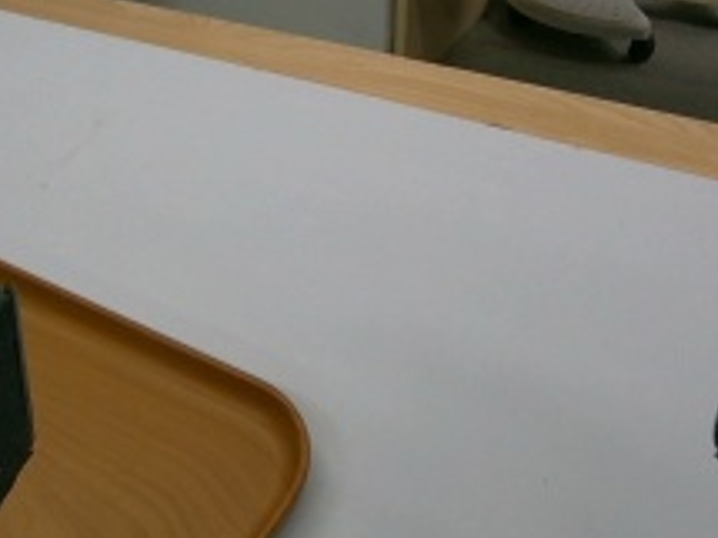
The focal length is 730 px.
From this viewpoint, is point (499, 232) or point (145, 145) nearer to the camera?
point (499, 232)

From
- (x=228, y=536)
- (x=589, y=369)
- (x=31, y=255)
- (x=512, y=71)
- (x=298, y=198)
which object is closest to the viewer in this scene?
(x=228, y=536)

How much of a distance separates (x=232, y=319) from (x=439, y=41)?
1.471m

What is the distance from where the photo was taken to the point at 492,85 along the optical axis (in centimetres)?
46.1

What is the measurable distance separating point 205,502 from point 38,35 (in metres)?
0.403

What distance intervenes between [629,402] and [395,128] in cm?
20.0

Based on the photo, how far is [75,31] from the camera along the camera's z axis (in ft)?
1.646

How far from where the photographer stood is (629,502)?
0.230 m

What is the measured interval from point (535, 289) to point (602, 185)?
8.7 cm

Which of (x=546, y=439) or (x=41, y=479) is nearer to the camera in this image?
(x=41, y=479)

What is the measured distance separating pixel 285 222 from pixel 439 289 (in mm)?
80

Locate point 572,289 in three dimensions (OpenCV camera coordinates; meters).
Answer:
(0.087, 0.008, 0.305)

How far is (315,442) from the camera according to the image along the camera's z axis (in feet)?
0.799

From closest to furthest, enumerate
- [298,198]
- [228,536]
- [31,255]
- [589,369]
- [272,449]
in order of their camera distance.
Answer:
[228,536] < [272,449] < [589,369] < [31,255] < [298,198]

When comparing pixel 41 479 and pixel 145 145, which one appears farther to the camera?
pixel 145 145

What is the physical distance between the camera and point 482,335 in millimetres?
283

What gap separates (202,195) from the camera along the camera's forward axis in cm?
35.0

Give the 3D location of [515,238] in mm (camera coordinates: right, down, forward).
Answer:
(69, -13, 328)

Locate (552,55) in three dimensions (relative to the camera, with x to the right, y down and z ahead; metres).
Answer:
(0.432, -0.480, 1.660)

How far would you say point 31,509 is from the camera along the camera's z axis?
21.9 centimetres

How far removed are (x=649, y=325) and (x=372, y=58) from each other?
279 millimetres

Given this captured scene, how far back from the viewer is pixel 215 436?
24.2 cm

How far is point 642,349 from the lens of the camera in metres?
0.280
